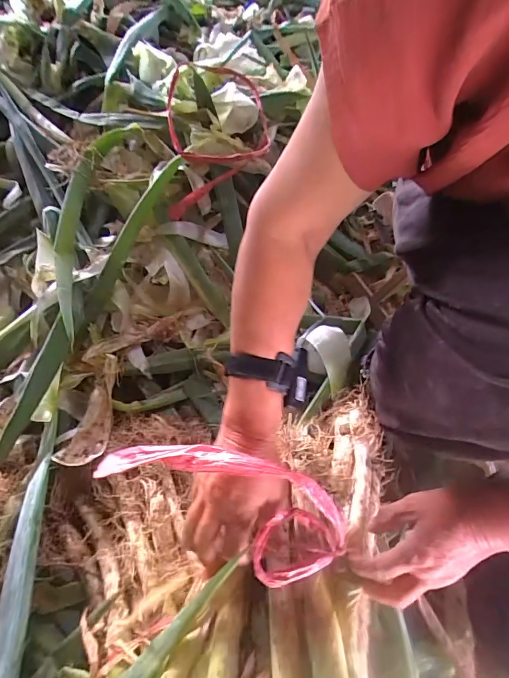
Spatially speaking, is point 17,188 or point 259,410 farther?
point 17,188

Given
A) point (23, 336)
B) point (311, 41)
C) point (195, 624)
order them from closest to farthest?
point (195, 624)
point (23, 336)
point (311, 41)

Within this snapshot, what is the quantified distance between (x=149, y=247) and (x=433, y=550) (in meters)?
0.63

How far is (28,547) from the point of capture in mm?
433

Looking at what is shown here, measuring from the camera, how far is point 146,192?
68.8cm

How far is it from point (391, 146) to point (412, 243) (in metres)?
0.10

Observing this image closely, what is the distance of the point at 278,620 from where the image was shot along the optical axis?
1.087 ft

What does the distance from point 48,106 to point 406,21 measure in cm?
96.9

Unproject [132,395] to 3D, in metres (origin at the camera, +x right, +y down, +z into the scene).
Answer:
(-0.195, 0.090, 0.606)

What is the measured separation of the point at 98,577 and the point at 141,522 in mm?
81

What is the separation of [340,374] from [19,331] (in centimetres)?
55.5

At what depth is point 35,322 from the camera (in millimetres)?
628

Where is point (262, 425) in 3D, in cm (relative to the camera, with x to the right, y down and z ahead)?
(0.8, 8.4, 36.5)

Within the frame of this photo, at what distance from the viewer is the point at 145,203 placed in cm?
70.0

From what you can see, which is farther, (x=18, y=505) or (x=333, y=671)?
(x=18, y=505)

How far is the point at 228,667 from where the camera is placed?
31.6 centimetres

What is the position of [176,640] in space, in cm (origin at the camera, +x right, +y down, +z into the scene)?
(-7.0, 27.3, 34.2)

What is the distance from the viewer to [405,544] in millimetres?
335

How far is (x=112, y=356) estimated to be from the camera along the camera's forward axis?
617 mm

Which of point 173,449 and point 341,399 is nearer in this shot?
point 173,449

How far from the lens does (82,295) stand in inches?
25.01

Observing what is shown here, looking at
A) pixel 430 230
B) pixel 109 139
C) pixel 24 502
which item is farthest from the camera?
pixel 109 139

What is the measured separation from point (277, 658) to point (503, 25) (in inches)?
16.85
